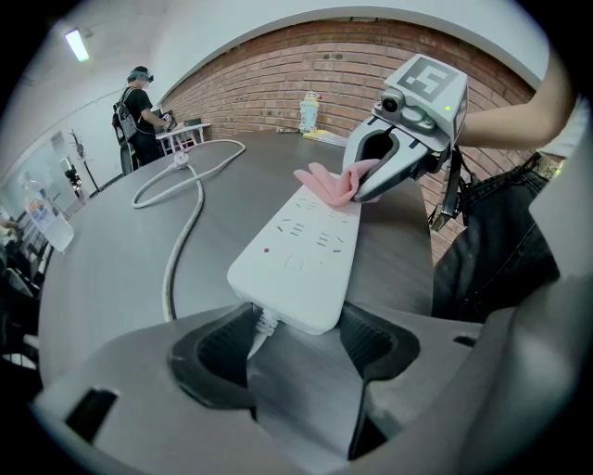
Prompt: Distance from camera to the spot at [361, 318]: does it exceed 30 mm? Format: JSON
Response: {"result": true}

Prompt: Pick the nearer of the spot at [278, 267] and the spot at [414, 186]. Format: JSON
Response: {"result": "spot at [278, 267]"}

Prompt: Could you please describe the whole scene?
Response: A white power strip with a long white cable lies on a dark grey table, and a second hand-held gripper holds a pink cloth against it. A plastic bottle stands near the left edge of the table, and a patterned cup is near the far side. In the background there is a curved brick wall and a person in dark clothes wearing a headset and a backpack.

Prompt: Pick the nearer of the spot at [195, 175] and the cloth near [328, 183]. Format: JSON
Response: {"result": "cloth near [328, 183]"}

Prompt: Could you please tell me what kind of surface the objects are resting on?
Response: A dark grey tabletop.

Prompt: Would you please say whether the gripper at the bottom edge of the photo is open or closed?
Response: It is open.

